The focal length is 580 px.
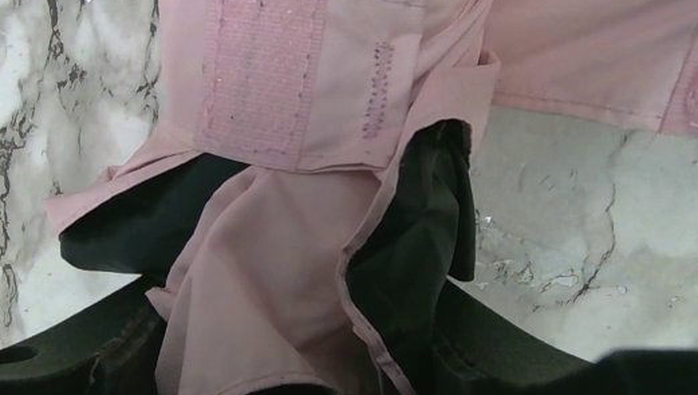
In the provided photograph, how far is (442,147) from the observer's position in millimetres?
90

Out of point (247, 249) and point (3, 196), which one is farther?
point (3, 196)

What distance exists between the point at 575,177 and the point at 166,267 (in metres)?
0.10

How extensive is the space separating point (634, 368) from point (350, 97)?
0.191 feet

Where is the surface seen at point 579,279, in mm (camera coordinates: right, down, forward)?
(60, 21, 154)

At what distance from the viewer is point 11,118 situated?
0.15m

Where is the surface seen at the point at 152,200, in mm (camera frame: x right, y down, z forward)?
(-34, 0, 98)

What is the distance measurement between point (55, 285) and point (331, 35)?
0.13m

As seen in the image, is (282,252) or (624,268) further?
(624,268)

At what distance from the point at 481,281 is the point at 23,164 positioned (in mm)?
129

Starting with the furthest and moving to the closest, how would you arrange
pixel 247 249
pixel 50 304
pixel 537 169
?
pixel 50 304, pixel 537 169, pixel 247 249

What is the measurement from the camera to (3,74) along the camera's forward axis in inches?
5.81

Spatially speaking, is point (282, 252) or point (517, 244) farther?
point (517, 244)

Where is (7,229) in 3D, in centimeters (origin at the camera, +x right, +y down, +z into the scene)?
(-9.8, 0.9, 16.3)

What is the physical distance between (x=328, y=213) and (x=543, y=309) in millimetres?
94

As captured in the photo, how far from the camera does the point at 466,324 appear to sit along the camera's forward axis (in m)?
0.09

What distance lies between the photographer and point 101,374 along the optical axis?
0.07 m

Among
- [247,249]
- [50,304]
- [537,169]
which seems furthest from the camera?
[50,304]

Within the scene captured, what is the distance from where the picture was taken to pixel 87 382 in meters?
0.07

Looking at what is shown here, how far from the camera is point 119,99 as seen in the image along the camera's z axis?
0.15 metres

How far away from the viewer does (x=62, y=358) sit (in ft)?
0.23

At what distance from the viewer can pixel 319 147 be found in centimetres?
8.7

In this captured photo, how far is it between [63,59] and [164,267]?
78 mm
